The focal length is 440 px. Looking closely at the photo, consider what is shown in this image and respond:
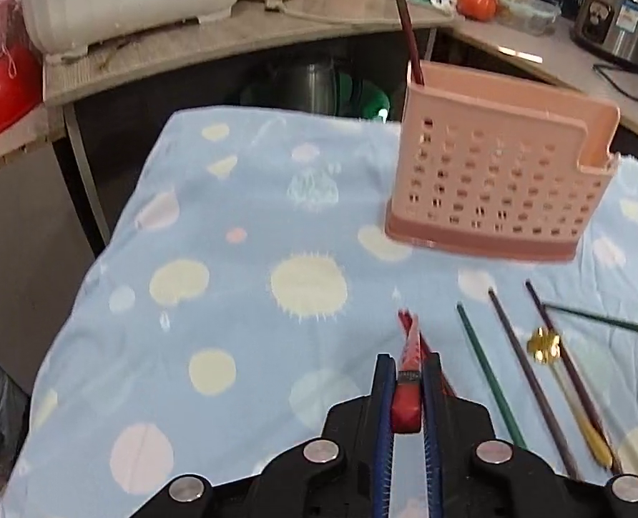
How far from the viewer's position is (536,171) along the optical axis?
0.308 meters

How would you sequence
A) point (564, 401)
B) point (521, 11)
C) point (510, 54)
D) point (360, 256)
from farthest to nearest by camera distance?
point (521, 11) → point (510, 54) → point (360, 256) → point (564, 401)

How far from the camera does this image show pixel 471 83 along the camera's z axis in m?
0.330

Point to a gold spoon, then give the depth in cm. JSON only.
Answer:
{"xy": [572, 396], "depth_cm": 27.3}

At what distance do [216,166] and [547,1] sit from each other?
136.5 cm

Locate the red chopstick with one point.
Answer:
(408, 360)

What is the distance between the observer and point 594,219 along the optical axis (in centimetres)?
40.9

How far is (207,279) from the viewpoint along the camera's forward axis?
35.3 cm

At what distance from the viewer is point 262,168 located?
44.0 centimetres

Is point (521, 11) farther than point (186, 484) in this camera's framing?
Yes

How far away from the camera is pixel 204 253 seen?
1.224 ft

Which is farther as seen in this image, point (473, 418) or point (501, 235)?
point (501, 235)

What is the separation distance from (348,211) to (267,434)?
226 mm

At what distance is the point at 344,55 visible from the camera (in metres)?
0.926

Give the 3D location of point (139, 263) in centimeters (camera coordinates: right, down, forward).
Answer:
(-15.9, 0.4, 36.4)

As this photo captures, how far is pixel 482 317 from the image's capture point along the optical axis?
1.076ft

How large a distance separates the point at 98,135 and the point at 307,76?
443mm

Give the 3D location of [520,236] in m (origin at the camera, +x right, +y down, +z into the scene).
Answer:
(0.176, -0.020, 0.358)

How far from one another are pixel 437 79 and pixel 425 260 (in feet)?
0.510
